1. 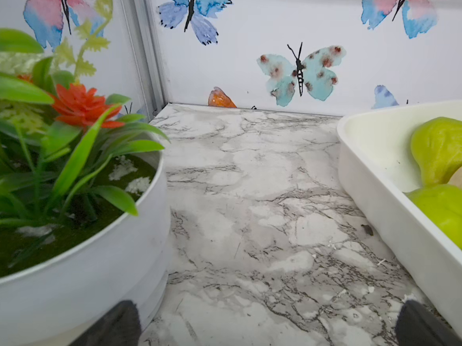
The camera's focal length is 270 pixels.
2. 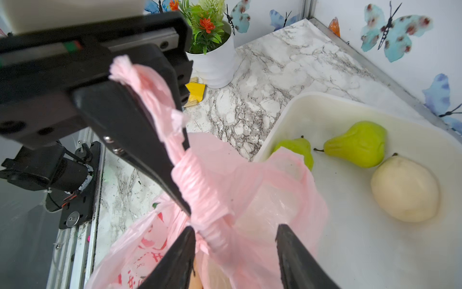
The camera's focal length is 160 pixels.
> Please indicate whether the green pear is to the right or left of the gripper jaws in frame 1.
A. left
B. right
B.
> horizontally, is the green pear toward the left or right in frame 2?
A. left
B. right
B.
